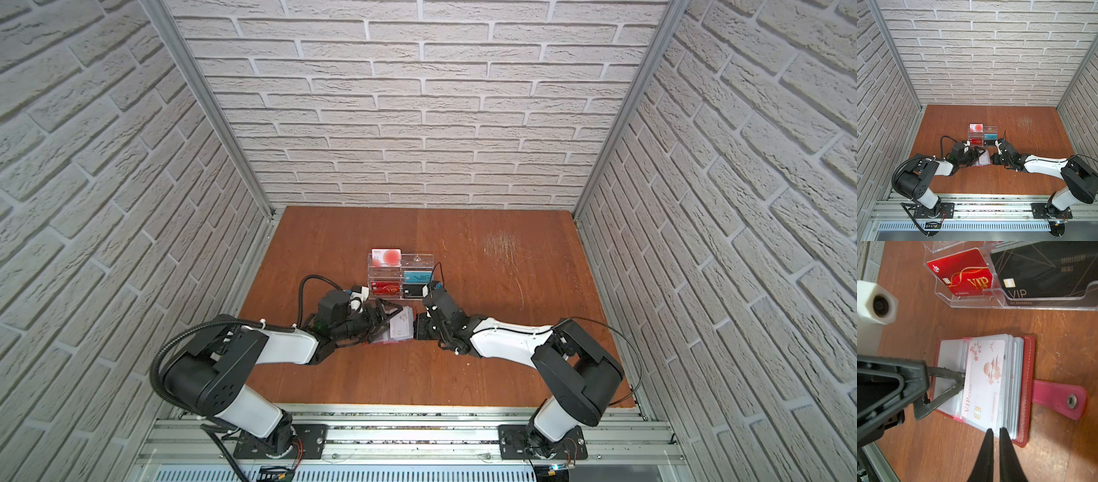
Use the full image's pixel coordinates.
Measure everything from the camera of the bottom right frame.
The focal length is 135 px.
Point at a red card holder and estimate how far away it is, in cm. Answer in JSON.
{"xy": [1028, 370], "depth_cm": 13.5}
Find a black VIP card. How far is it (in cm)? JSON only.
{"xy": [1051, 268], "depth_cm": 10.5}
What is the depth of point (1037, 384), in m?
0.132
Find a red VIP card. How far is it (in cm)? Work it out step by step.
Location: (965, 281)
Edges: (954, 253), (967, 296)
Apparent size = √((967 - 954)² + (296 - 253)²) = 45 px
Real size ≈ 5.7 cm
Depth = focal length × real size / apparent size = 135 × 5.7 / 45 = 17.1 cm
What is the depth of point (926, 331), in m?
0.249
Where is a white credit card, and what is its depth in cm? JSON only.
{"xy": [986, 378], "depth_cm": 14.5}
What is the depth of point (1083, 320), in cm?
12.1
